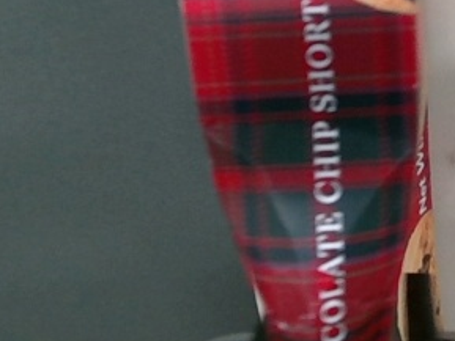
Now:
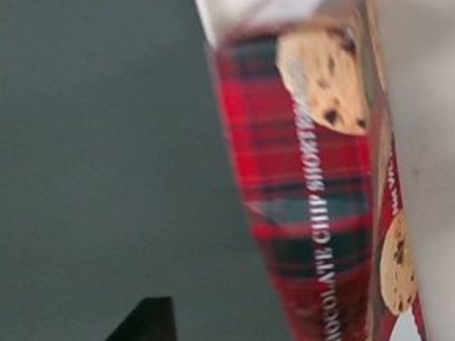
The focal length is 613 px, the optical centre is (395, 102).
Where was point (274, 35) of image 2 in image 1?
moved
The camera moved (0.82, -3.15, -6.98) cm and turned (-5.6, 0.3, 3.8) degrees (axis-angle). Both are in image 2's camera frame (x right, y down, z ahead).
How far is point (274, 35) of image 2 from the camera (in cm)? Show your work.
Same point in image 1: it moved, so can't triangulate
Depth ≈ 12.9 cm
